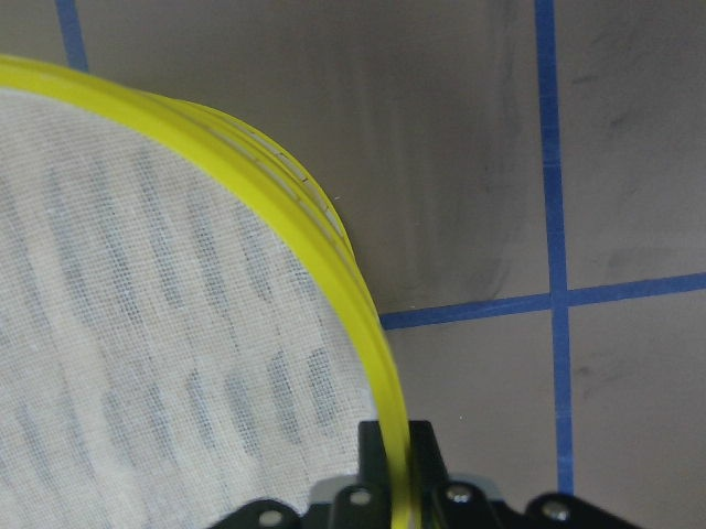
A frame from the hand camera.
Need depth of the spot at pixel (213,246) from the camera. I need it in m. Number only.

0.155

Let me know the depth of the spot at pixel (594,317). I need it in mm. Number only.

298

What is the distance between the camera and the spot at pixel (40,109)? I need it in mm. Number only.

139

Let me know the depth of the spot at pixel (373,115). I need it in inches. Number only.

10.7

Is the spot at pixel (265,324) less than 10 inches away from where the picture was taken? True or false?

True.

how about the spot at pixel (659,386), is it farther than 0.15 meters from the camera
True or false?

True.

